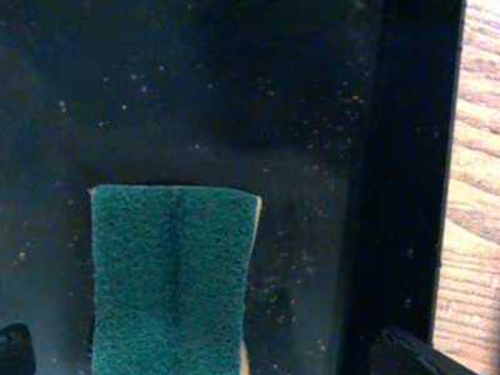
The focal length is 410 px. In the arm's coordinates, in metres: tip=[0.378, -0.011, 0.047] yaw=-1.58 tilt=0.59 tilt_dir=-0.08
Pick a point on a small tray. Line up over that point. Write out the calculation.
Small tray: pixel (415, 156)
Where the gripper would land: (193, 320)
Gap right in the picture: about 0.071 m
Gap up in the picture: about 0.055 m
Picture right, in the arm's axes = (cos(yaw), sin(yaw)) = (cos(-1.58), sin(-1.58)) = (-0.009, -1.000)
Picture up, in the arm's axes = (-sin(yaw), cos(yaw)) = (1.000, -0.009)
Move = gap right * picture right + gap up * picture up = 0.071 * (-0.009, -1.000) + 0.055 * (1.000, -0.009) = (0.054, -0.071) m
Goal = tip + move = (0.378, -0.011) + (0.054, -0.071) = (0.432, -0.082) m
Distance to move = sqrt(0.054^2 + (-0.071)^2) = 0.089 m
Lined up to begin with (within 0.02 m)? 0.089 >= 0.02, so no
